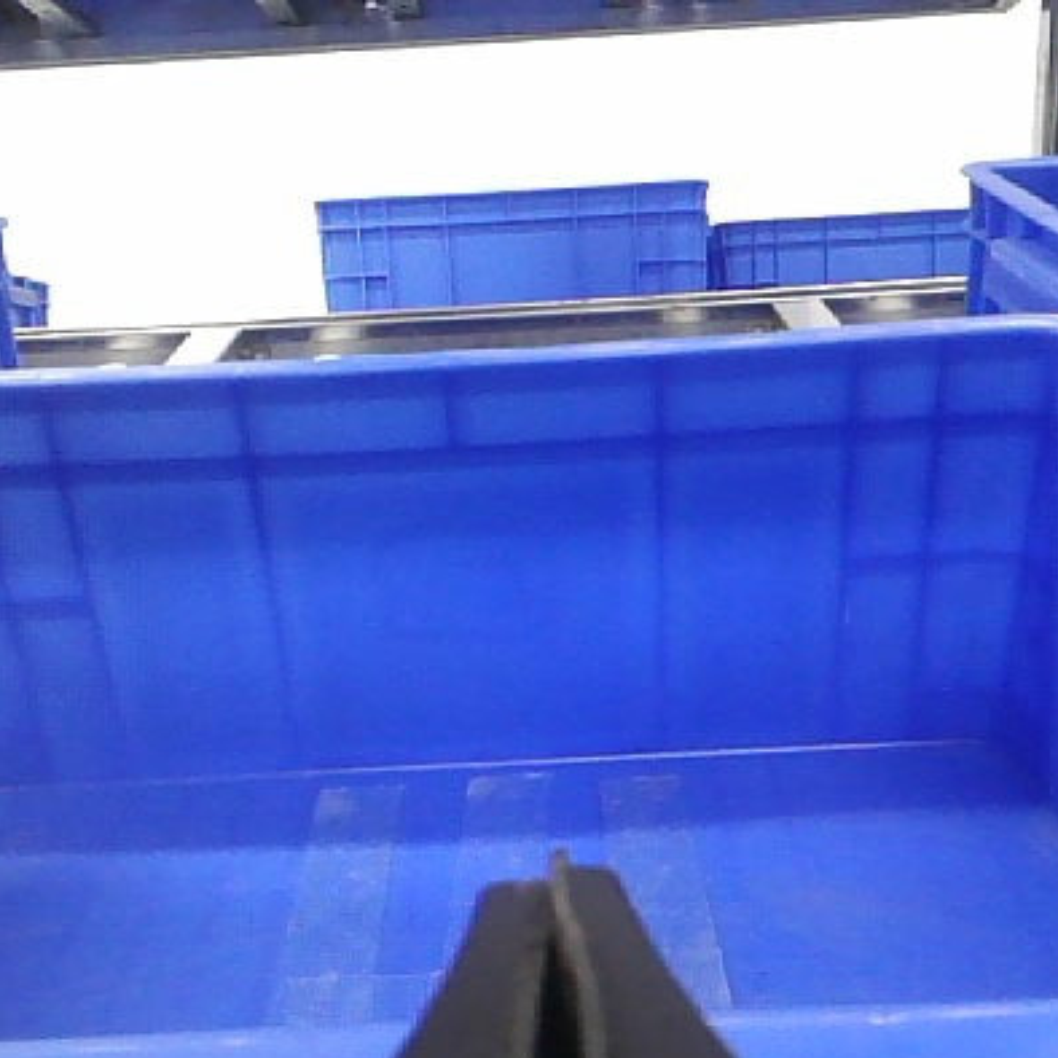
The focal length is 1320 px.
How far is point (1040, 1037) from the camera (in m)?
0.169
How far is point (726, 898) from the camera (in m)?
0.433
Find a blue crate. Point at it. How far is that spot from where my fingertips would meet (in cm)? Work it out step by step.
Where the fingertips would meet: pixel (559, 976), depth ~ 11.7 cm
Blue crate: pixel (627, 240), depth ~ 149.2 cm
Ahead = object depth - fingertip depth = 149.2 - 11.7 = 137.5 cm
Right of the fingertips ~ 11.1 cm
Down from the fingertips ~ -45.2 cm
Straight-line distance = sqrt(ahead**2 + right**2 + down**2) = sqrt(137.5**2 + 11.1**2 + (-45.2)**2) = 145.2 cm
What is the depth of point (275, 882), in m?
0.452
